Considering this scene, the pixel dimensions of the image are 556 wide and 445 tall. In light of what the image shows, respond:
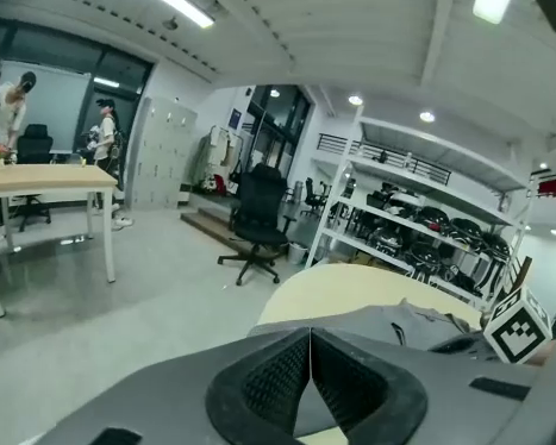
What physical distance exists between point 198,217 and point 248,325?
2.181m

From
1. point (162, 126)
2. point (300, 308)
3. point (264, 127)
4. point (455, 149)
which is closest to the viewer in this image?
point (300, 308)

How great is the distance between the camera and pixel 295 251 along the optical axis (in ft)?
7.473

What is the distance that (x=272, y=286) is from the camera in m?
1.684

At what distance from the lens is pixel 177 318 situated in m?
1.035

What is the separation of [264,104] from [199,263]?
524.0 cm

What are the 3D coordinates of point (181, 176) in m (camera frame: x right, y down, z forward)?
(-1.764, -0.848, 3.151)

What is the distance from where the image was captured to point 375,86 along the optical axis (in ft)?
6.027

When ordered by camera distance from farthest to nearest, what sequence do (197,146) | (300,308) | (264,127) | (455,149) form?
1. (264,127)
2. (197,146)
3. (455,149)
4. (300,308)

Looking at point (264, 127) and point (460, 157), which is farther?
point (264, 127)

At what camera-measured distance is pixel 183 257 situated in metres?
1.766

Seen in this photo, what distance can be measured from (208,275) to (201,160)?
109.90 inches

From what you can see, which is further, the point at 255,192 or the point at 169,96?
the point at 169,96

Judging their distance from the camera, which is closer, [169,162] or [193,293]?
[193,293]

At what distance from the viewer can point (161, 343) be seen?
81.8cm

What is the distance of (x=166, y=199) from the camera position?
303.2 cm

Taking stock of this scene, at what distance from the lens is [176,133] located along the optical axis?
9.078ft

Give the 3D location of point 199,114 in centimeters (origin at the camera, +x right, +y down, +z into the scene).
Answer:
(-161.5, -216.4, 331.7)

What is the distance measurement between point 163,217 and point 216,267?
5.155ft

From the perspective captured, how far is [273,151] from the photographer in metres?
6.206

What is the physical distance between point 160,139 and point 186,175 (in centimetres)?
103.2

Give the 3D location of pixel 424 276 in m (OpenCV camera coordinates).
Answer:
(1.289, 0.465, 1.223)

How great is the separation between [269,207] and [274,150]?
4.876 metres
